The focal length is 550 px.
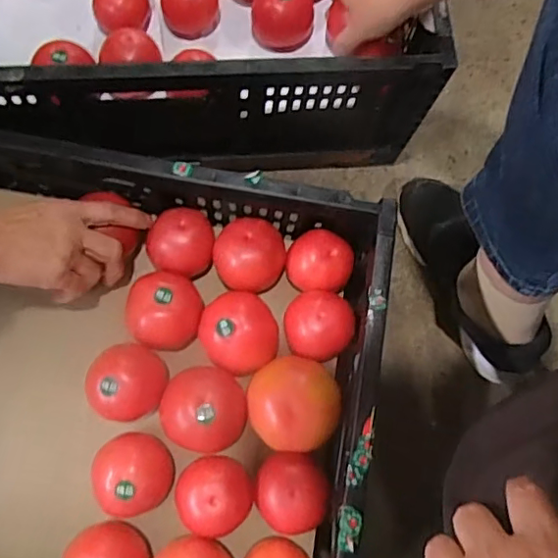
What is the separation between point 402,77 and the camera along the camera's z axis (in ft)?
1.774

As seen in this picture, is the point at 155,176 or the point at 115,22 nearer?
the point at 155,176

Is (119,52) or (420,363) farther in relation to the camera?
(420,363)

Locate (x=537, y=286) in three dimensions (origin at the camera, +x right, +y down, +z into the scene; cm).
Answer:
(23.0, 0.7, 50.3)

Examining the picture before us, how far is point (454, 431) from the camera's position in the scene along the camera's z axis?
0.668 meters

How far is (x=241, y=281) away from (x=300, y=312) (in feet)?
0.206

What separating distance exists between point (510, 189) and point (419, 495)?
408 mm

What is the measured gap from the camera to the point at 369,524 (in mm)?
665

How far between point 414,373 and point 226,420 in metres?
0.292

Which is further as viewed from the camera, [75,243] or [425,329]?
[425,329]

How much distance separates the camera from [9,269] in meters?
0.432

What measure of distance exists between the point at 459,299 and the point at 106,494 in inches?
15.94

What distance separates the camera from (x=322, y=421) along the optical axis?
476 mm

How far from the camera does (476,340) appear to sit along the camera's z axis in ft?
2.118

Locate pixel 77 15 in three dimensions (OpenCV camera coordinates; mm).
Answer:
(-242, -317, 645)

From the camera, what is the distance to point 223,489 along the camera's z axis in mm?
469

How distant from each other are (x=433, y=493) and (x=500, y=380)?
153 mm

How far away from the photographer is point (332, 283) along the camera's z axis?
0.530 metres

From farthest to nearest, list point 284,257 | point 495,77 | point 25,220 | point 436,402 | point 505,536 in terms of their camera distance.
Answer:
point 495,77
point 436,402
point 284,257
point 25,220
point 505,536

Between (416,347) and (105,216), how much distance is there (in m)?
0.406

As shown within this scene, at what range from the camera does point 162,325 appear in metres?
0.503

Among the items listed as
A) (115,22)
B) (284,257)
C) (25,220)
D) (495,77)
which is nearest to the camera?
(25,220)

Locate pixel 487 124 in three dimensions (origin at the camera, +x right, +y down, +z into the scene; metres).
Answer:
(0.294, -0.219, 0.784)
